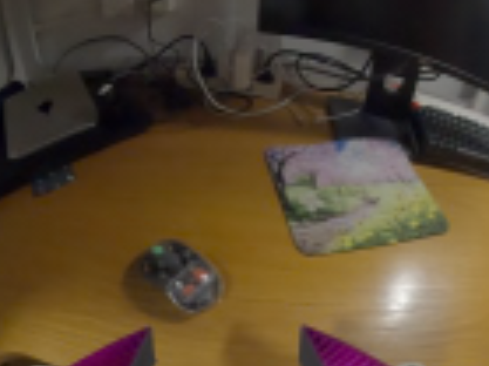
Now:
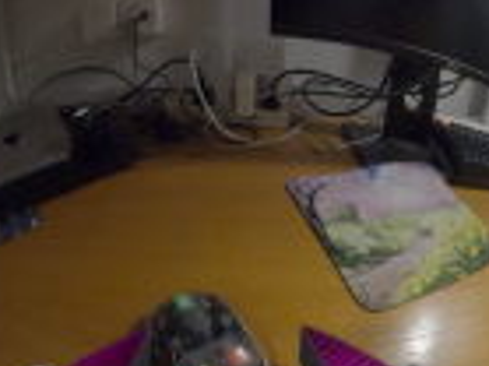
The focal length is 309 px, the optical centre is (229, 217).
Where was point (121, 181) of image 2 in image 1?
[137, 143]
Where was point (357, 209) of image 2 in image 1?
[316, 176]
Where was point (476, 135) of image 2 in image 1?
[453, 120]
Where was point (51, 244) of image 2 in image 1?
[84, 194]
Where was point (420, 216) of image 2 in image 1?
[372, 187]
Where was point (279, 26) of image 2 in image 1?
[266, 24]
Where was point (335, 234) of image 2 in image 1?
[292, 194]
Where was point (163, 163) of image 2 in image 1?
[170, 129]
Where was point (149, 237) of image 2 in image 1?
[156, 189]
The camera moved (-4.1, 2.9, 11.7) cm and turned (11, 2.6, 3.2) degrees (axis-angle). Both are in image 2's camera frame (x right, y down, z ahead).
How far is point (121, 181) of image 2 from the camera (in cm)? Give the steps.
Same point in image 1: (137, 143)
Lens distortion: too large to triangulate
Depth ≈ 39.3 cm
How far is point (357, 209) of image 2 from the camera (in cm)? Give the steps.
Same point in image 1: (316, 176)
Lens distortion: too large to triangulate
Depth ≈ 34.5 cm
